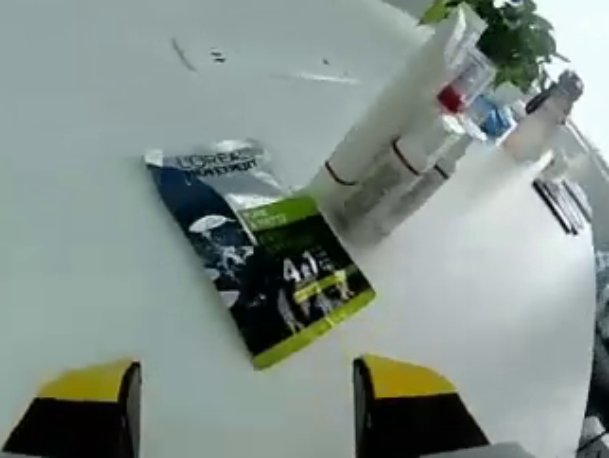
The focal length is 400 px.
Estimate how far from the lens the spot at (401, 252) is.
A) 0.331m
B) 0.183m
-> A) 0.331m
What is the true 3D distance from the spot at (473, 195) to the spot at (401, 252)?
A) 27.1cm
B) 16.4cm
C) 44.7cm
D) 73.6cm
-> A) 27.1cm
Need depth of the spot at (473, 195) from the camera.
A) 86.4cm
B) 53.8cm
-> B) 53.8cm
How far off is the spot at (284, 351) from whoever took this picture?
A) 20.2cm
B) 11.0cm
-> A) 20.2cm
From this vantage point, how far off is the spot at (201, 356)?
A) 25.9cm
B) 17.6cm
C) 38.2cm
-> B) 17.6cm
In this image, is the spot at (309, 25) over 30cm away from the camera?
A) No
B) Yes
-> B) Yes
